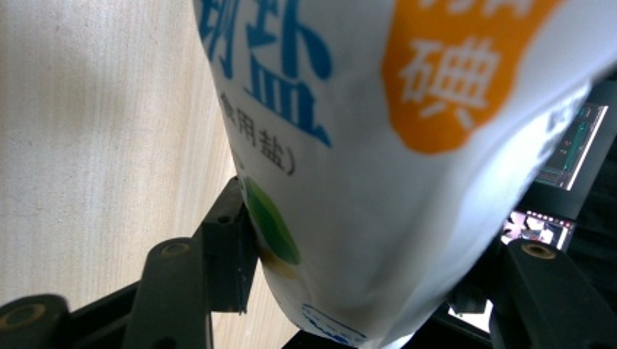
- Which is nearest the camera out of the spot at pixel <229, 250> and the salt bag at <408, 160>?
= salt bag at <408, 160>
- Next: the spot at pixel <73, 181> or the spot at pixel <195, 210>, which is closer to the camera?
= spot at pixel <73, 181>
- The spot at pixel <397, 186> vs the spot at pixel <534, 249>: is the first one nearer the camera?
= yes
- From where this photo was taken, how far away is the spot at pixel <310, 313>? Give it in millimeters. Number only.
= 81
